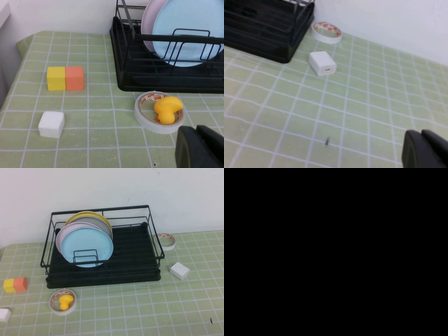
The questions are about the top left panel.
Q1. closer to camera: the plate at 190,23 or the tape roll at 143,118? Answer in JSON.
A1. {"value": "tape roll"}

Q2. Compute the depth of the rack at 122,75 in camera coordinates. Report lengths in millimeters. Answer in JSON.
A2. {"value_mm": 463}

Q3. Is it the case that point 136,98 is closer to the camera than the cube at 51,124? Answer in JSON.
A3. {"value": false}

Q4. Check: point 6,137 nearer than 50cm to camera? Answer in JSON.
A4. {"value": true}

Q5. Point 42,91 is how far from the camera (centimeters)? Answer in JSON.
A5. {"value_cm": 44.6}

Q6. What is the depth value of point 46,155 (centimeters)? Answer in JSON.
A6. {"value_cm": 33.1}

